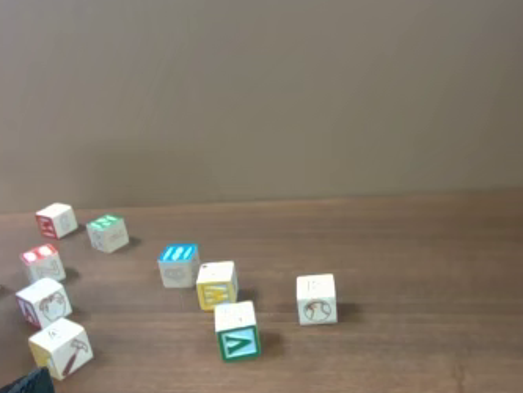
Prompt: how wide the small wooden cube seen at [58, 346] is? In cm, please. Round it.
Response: ~4 cm

